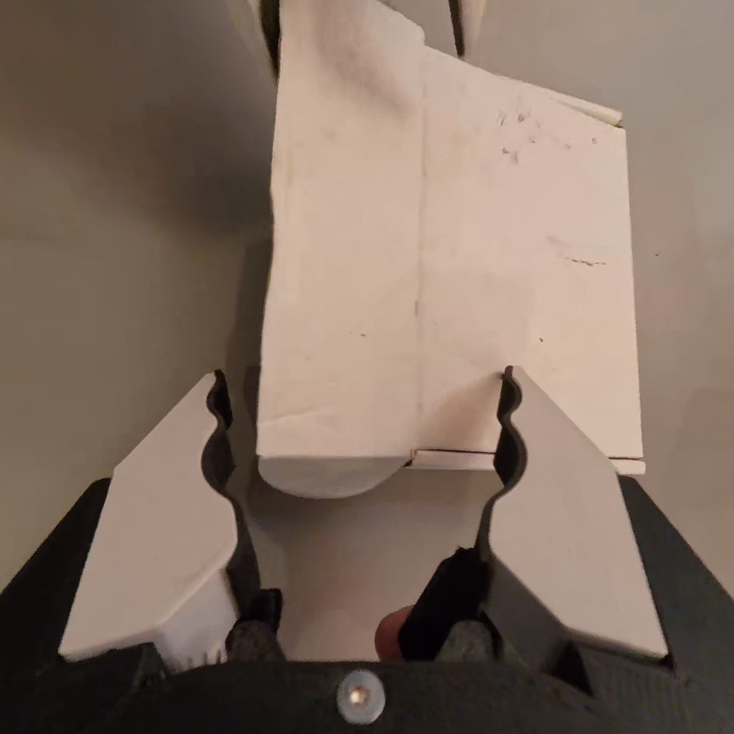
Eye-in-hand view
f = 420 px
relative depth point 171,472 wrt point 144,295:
-0.084 meters
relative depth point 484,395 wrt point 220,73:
-0.057 meters
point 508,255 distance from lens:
0.154 meters
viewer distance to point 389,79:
0.147 meters
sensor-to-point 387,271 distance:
0.136 meters
